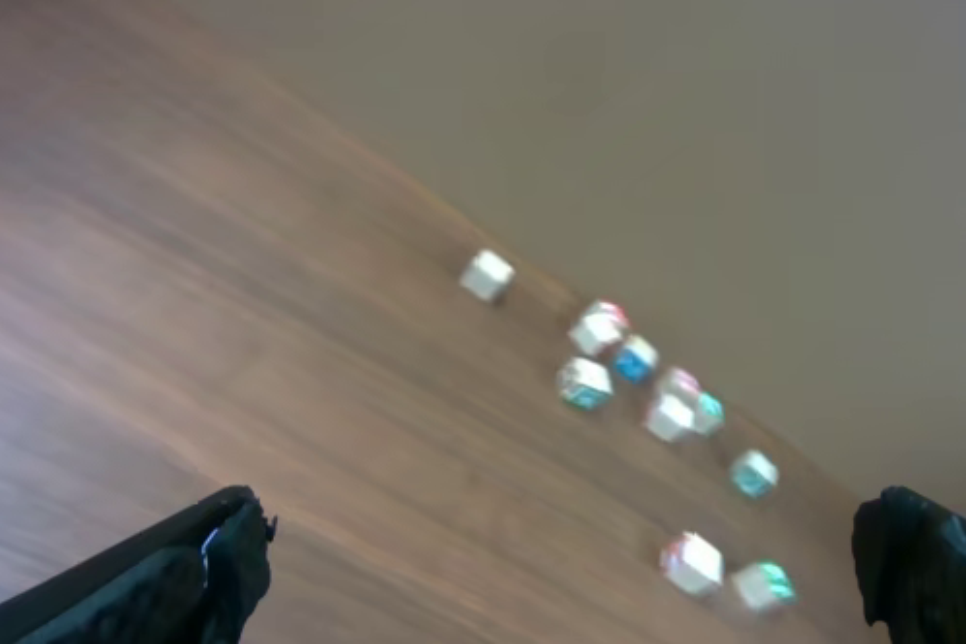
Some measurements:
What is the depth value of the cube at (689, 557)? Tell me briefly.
Along the camera's viewing axis, the cube at (689, 557) is 49.1 centimetres out.
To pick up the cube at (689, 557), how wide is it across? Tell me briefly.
The width of the cube at (689, 557) is 4.6 centimetres.
